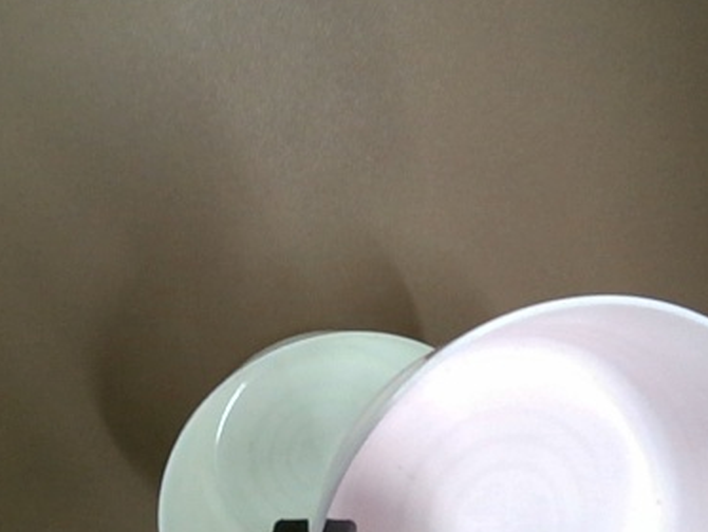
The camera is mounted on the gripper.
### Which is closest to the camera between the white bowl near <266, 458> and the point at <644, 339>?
the point at <644, 339>

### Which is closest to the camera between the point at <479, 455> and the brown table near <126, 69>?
the point at <479, 455>

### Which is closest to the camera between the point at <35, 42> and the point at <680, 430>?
the point at <680, 430>

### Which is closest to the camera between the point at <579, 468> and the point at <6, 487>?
the point at <579, 468>

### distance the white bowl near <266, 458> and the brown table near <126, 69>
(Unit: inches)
about 5.4 in

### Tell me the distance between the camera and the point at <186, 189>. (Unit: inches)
about 9.9 in

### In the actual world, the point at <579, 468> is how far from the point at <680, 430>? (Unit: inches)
about 1.0 in

